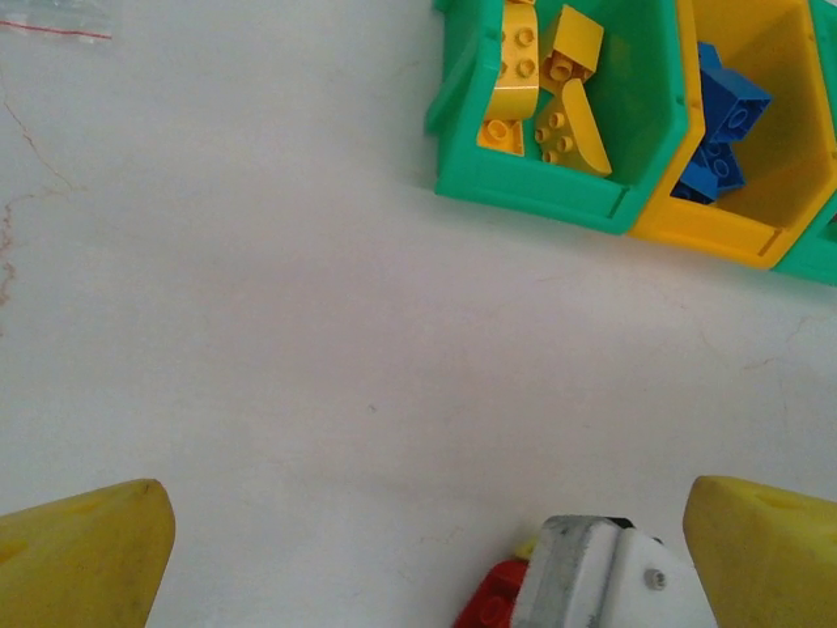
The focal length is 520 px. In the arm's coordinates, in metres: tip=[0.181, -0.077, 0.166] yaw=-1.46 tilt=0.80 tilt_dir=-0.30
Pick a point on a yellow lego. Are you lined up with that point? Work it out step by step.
Yellow lego: at (568, 136)
Spot straight below the gripper: (298, 475)
Error right in the image ~ 0.142 m
Error up in the image ~ 0.188 m
Image right, in the arm's axes = (cos(yaw), sin(yaw)) = (cos(-1.46), sin(-1.46)) = (0.111, -0.994)
Image up, in the arm's axes = (-sin(yaw), cos(yaw)) = (0.994, 0.111)
Move = error right * image right + error up * image up = 0.142 * (0.111, -0.994) + 0.188 * (0.994, 0.111) = (0.203, -0.120) m
Goal = tip + move = (0.181, -0.077) + (0.203, -0.120) = (0.384, -0.197) m
Distance to move = sqrt(0.203**2 + (-0.120)**2) = 0.236 m
Lined up (within 0.02 m)? 0.236 >= 0.02, so no
